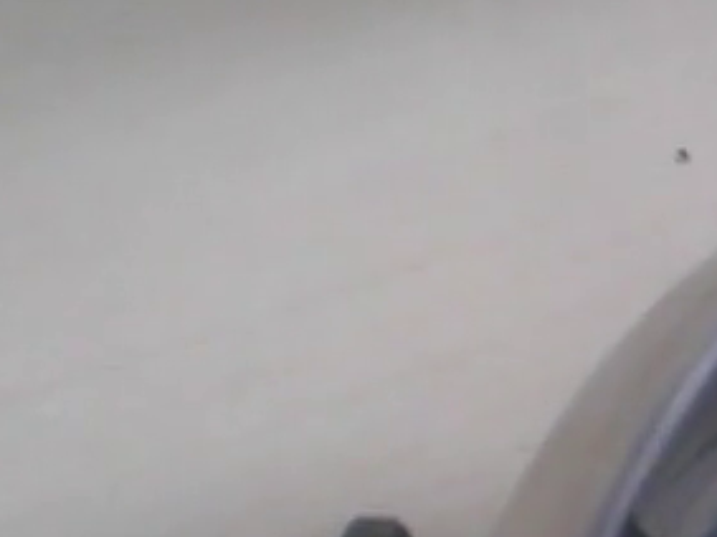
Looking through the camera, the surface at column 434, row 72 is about 17.4cm away.
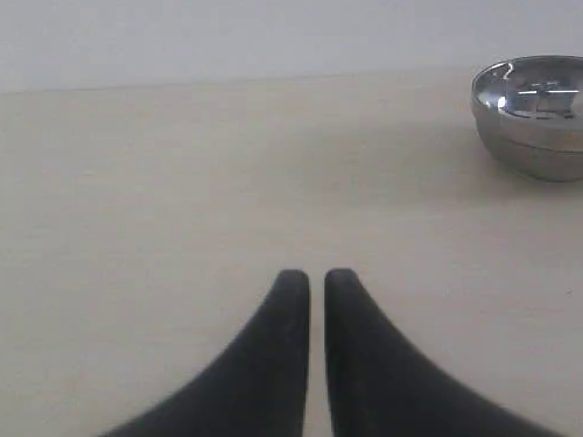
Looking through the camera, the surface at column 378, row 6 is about 61.6cm away.
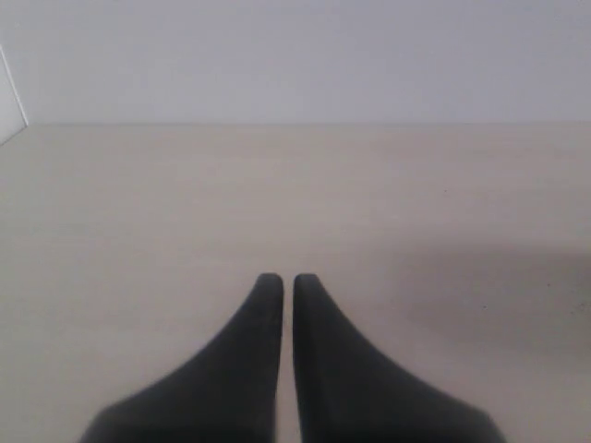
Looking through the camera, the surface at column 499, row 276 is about 39.5cm away.
